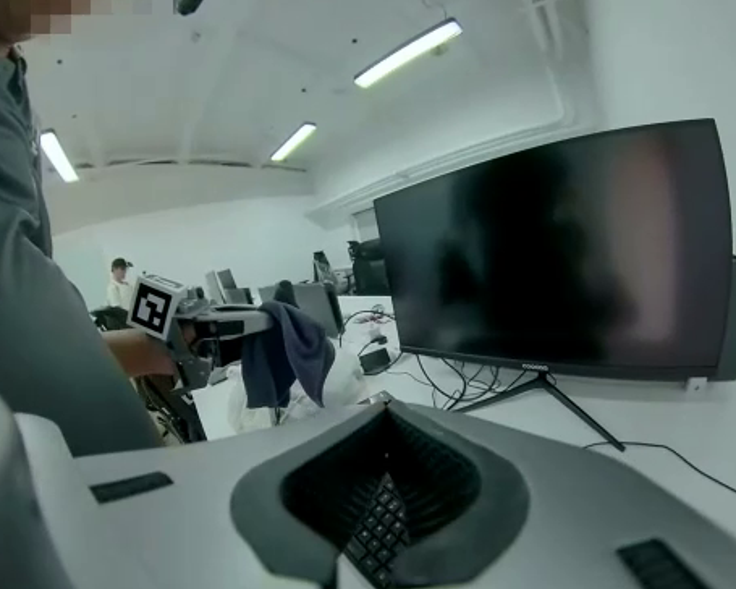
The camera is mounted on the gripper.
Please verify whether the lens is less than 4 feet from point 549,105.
No.
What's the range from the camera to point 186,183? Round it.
~11 feet.
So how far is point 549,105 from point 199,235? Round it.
~16 feet.
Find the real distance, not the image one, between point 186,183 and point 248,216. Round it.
~4 feet.
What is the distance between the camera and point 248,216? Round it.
~13 feet.
